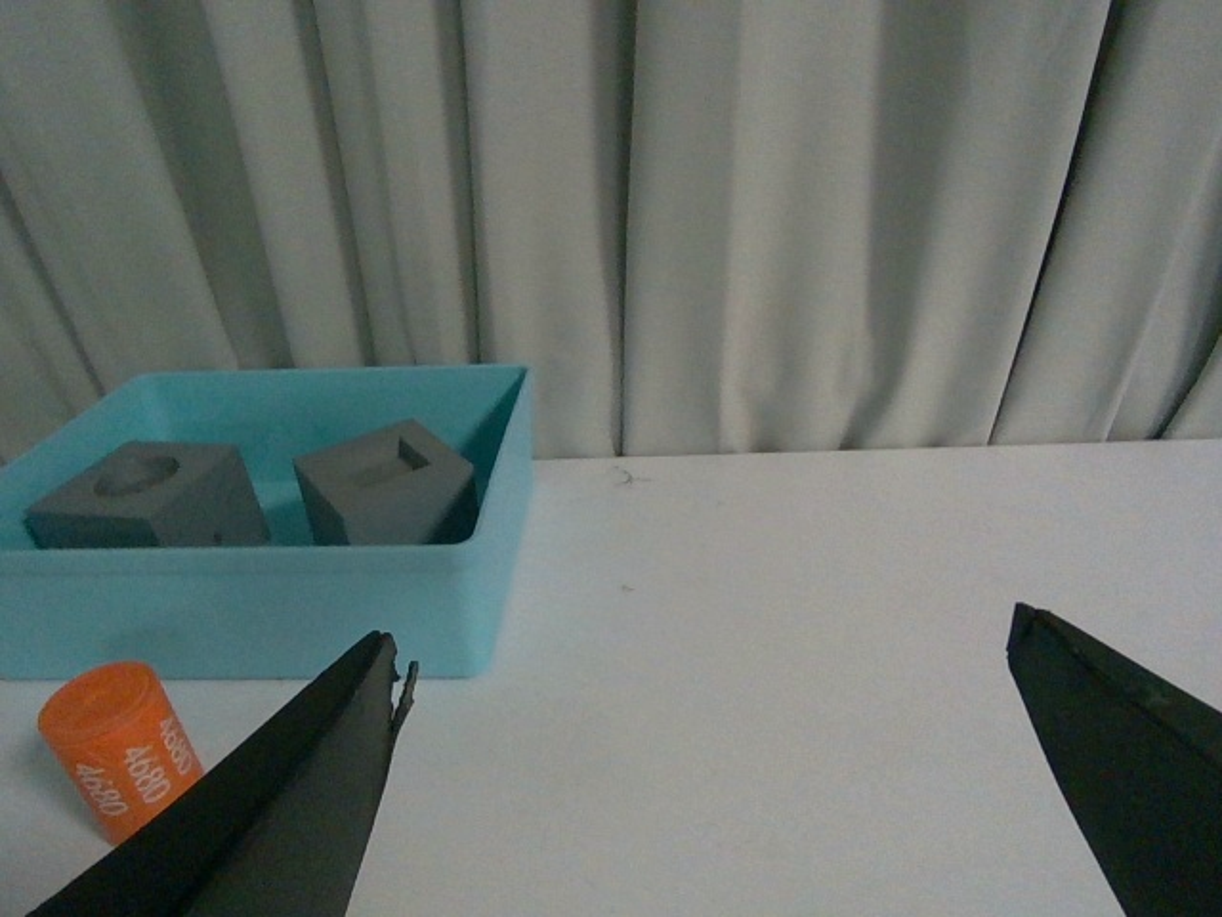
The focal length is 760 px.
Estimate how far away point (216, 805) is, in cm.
6.9
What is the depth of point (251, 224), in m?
0.573
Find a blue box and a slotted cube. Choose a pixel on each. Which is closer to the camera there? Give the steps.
Blue box: at (201, 631), depth ≈ 43.2 cm
Slotted cube: at (392, 486), depth ≈ 48.0 cm
Comparison: 43.2 < 48.0
Closer to the camera: blue box
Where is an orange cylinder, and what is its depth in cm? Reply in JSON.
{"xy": [111, 726], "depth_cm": 32.6}
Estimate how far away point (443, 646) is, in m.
0.439
